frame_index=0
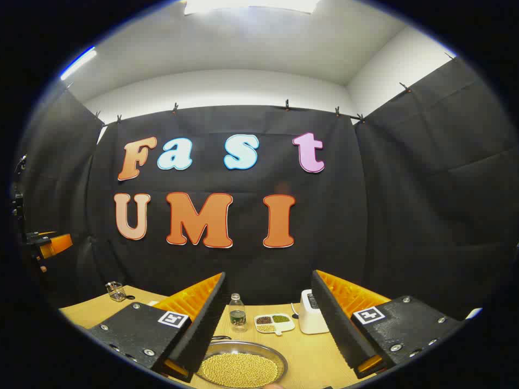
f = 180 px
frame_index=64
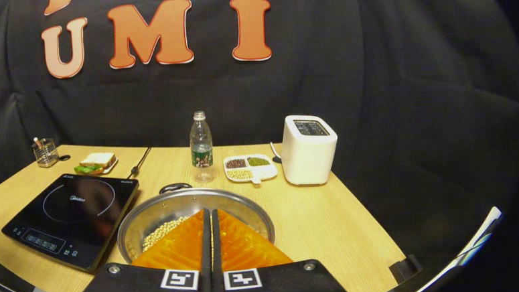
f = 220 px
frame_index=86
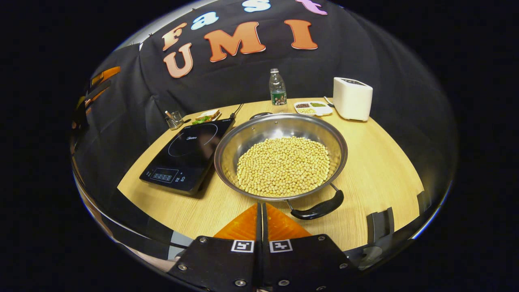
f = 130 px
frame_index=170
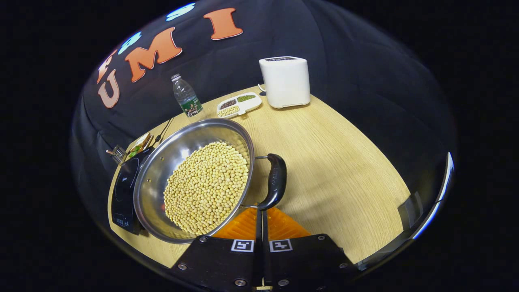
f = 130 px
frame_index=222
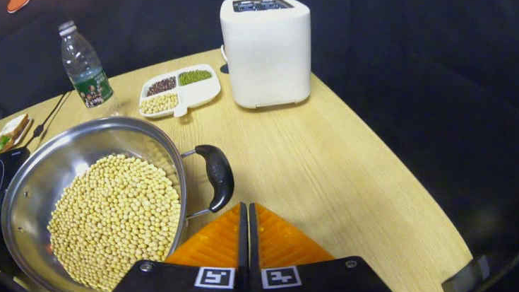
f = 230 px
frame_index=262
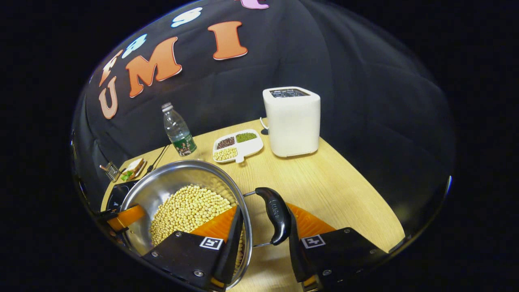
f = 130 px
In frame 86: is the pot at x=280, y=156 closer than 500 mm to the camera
Yes
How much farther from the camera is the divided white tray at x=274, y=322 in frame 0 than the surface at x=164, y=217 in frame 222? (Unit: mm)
320 mm
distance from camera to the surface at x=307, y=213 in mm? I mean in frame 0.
932 mm
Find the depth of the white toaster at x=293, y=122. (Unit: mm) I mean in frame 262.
256 mm
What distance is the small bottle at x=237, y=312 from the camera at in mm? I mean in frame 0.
466 mm
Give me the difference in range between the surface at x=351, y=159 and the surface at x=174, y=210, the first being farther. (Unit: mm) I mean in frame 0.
162 mm
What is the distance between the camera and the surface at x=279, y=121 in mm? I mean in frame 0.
1073 mm
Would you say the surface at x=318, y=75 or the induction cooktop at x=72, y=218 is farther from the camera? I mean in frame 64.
The surface at x=318, y=75
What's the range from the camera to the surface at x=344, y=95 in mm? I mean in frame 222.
834 mm
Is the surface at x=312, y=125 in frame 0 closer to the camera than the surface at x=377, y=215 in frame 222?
No
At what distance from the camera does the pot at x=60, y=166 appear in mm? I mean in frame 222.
218 mm
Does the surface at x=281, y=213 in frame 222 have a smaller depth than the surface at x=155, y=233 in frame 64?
Yes
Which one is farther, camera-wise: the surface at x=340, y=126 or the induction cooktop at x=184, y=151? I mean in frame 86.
The surface at x=340, y=126
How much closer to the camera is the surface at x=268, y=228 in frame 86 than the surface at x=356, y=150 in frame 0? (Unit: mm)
944 mm
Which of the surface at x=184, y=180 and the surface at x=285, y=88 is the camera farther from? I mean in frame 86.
The surface at x=285, y=88
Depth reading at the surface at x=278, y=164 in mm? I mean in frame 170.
145 mm
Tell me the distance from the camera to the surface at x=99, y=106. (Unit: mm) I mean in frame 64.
729 mm
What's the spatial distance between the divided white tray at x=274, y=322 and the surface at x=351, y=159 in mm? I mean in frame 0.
1141 mm
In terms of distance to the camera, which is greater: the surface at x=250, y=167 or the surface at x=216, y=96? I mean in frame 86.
The surface at x=216, y=96
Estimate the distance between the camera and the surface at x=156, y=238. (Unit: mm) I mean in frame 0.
824 mm
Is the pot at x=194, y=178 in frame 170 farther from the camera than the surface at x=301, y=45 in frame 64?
No
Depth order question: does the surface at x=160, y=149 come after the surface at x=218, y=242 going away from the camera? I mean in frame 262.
Yes
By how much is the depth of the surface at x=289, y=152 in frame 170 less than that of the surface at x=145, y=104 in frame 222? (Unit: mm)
118 mm
